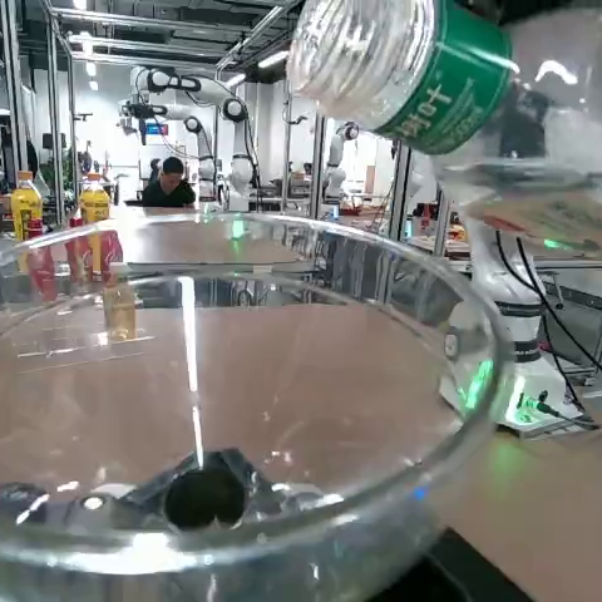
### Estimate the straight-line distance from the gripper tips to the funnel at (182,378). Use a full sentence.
The distance from the fingertips to the funnel at (182,378) is 0.031 m.

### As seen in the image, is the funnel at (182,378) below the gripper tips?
No.

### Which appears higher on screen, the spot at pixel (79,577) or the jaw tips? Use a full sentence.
The jaw tips are higher in the photo.

